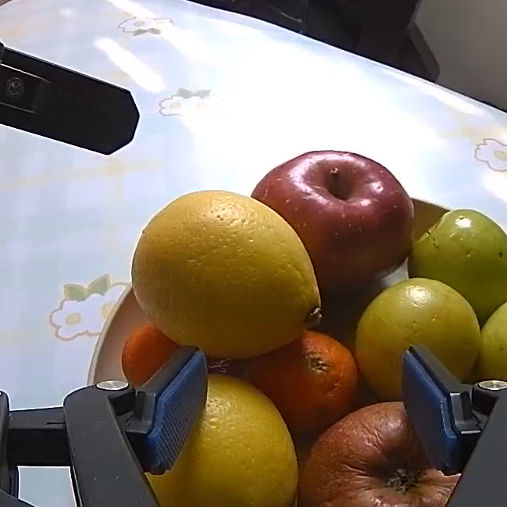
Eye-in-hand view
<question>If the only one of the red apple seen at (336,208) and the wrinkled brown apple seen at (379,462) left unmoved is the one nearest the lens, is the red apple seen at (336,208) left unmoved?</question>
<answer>no</answer>
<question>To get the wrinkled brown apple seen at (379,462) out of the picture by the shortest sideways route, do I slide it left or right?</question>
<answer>right</answer>
